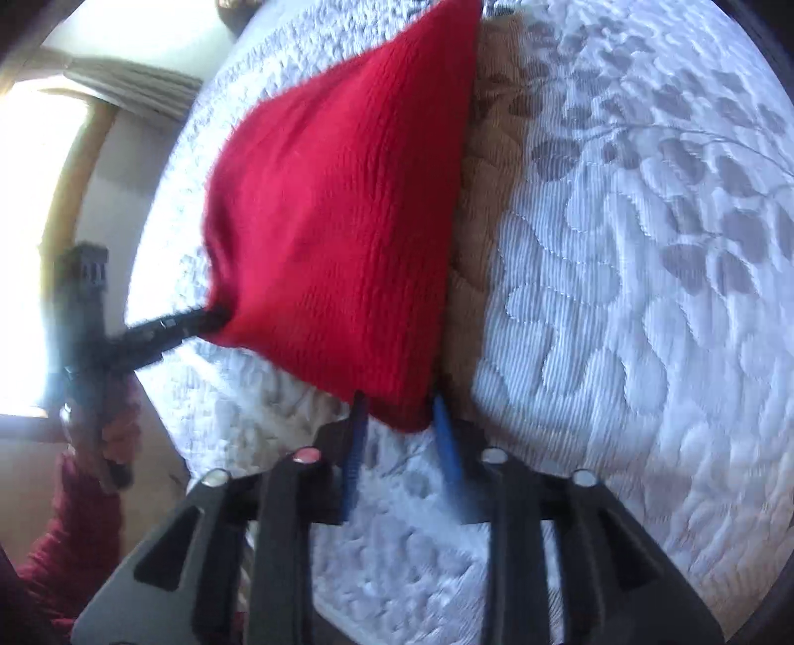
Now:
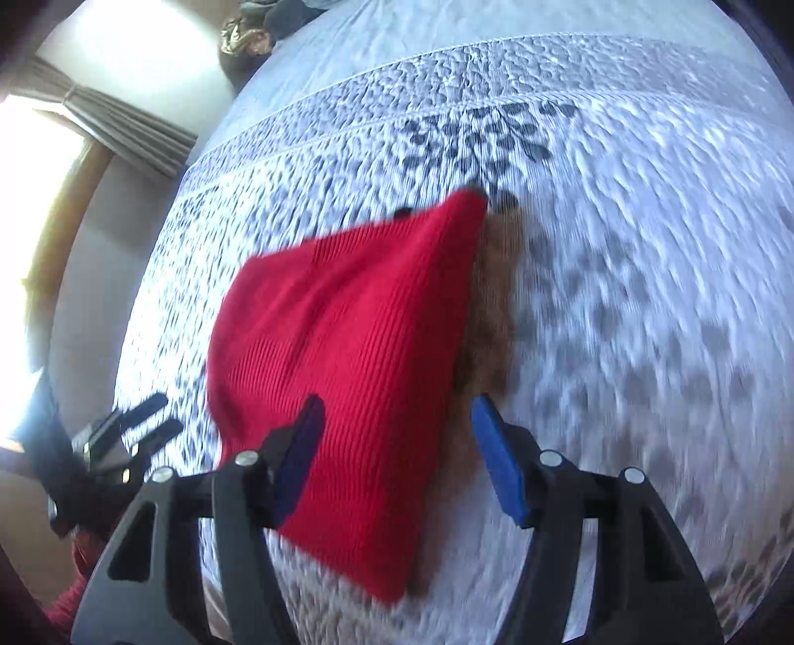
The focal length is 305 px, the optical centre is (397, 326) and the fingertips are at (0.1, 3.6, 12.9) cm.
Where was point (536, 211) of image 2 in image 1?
[531, 12]
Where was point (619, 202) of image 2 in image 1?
[607, 5]
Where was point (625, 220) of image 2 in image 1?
[614, 12]
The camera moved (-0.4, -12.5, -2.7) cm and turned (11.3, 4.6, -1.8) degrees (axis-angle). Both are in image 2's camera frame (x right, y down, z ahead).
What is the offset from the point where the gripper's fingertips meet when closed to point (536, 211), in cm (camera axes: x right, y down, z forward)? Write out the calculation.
Match in image 1: (531, 12)
Lens distortion: too large to triangulate
Depth ≈ 19.3 cm
Right of the camera ≈ 10.0 cm
Down from the camera ≈ -8.3 cm
From the fingertips = (right, down, depth) − fingertips = (10.0, -8.3, 19.3) − (0.1, 3.6, 12.9) = (9.9, -11.9, 6.4) cm
Between the fingers? no
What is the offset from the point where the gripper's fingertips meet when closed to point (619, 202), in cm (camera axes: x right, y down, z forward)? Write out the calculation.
Match in image 1: (607, 5)
Lens distortion: too large to triangulate
Depth ≈ 16.1 cm
Right of the camera ≈ 15.8 cm
Down from the camera ≈ -8.8 cm
From the fingertips = (right, down, depth) − fingertips = (15.8, -8.8, 16.1) − (0.1, 3.6, 12.9) = (15.7, -12.4, 3.2) cm
Between the fingers? no
